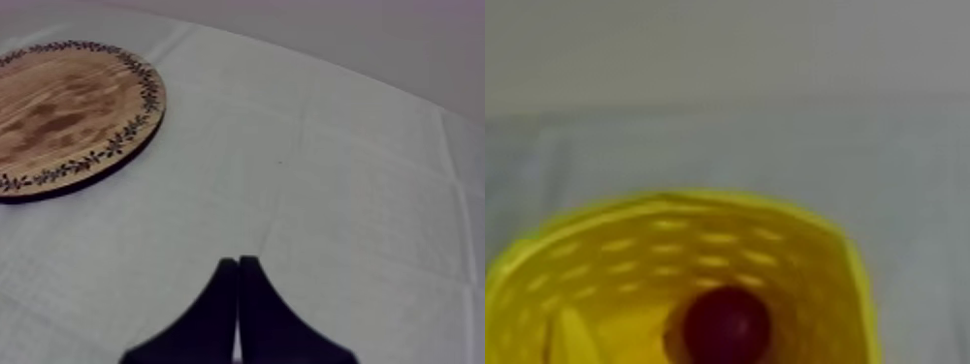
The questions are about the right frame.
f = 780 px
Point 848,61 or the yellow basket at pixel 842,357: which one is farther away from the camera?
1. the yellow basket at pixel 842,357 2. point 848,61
2
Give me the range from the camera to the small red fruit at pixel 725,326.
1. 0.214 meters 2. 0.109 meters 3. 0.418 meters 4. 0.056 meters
3
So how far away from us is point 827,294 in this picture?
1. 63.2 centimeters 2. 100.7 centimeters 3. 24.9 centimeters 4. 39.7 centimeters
4
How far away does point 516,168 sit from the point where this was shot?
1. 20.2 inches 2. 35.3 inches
1
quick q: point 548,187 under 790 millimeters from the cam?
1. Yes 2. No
1
